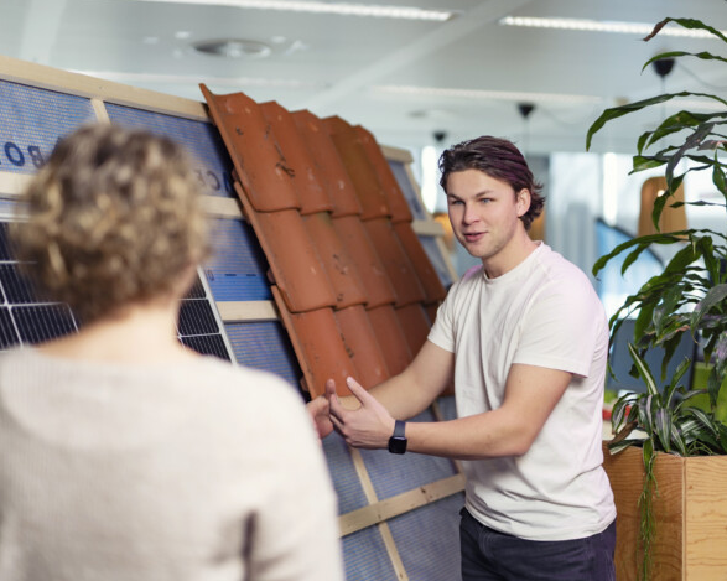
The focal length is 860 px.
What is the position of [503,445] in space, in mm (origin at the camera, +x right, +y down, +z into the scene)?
(277, 306, 1698)

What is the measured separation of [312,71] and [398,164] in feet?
14.7

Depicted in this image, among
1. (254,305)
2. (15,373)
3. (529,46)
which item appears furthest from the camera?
(529,46)

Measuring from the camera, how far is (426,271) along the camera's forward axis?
283 centimetres

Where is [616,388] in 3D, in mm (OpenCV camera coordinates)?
(1279, 495, 4351)

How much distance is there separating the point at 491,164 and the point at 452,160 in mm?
96

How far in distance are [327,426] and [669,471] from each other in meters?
0.93

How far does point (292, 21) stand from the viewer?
19.5ft

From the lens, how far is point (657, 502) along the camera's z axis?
2.22 meters

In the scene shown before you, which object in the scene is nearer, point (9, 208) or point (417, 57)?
point (9, 208)

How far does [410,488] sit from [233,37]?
15.8ft

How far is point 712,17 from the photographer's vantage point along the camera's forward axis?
580cm

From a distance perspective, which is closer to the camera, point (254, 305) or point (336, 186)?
point (254, 305)

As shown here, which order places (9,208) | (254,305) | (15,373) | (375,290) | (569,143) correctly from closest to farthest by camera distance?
(15,373)
(9,208)
(254,305)
(375,290)
(569,143)

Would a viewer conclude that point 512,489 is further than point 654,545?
No

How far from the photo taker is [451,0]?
217 inches

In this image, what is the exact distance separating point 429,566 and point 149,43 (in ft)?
17.3

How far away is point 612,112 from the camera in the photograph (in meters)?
2.34

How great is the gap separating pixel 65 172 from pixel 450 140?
1049cm

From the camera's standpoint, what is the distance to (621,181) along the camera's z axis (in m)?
12.0

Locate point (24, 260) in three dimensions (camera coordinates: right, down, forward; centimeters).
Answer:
(-35, -3, 89)

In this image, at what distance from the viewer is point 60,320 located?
5.47 ft

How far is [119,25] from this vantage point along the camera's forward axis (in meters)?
6.00
